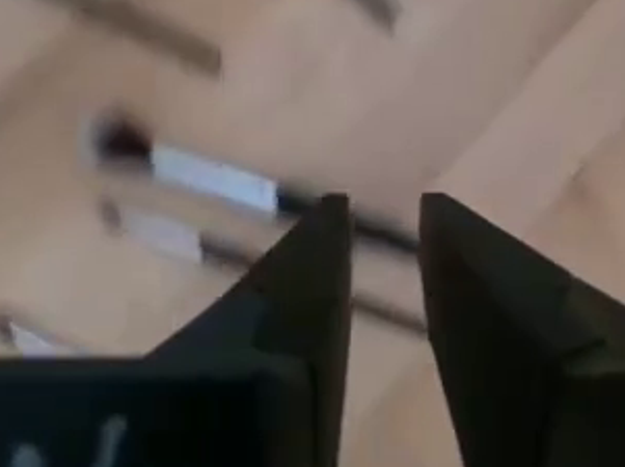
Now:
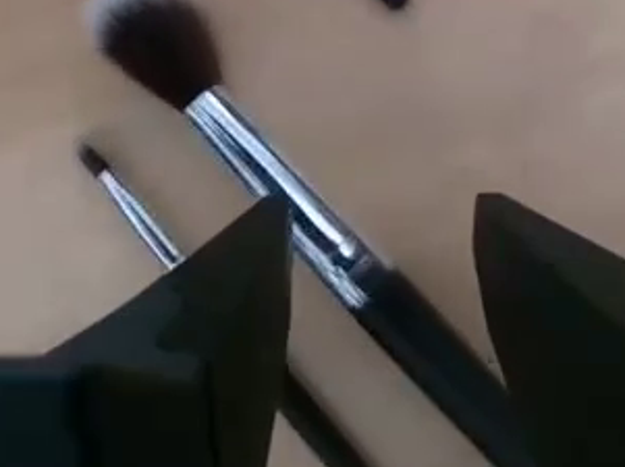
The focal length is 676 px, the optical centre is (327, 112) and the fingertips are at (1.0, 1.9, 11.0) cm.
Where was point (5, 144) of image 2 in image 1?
[58, 228]
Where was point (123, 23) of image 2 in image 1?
[106, 134]
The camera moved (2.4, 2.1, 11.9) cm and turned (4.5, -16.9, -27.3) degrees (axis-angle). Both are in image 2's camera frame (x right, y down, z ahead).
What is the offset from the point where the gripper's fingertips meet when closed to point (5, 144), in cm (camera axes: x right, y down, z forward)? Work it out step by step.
Match in image 1: (58, 228)
Lens distortion: small
With the camera's turn undone = (58, 228) rotated by (-4.5, 16.9, 27.3) degrees = (229, 188)
Disparity in x = 229 - 5 = 224 px
Pixels from centre = 229 - 327 = -98 px
Depth = (focal length * move right - pixels from centre * move ahead) / disparity = (676 * 2.4 - (-98) * 11.9) / 224 = (1622.4 - (-1166.2)) / 224 = 2788.6 / 224 = 12.4 cm
Right of the camera = (x - centre x) * depth / focal length = (5 - 327) * 12.4 / 676 = -5.9 cm
Down from the camera = (y - centre y) * depth / focal length = (144 - 112) * 12.4 / 676 = 0.6 cm
From the fingertips = (right, down, depth) - fingertips = (-5.9, 0.6, 12.4) - (1.0, 1.9, 11.0) = (-6.9, -1.3, 1.4) cm
Between the fingers? no
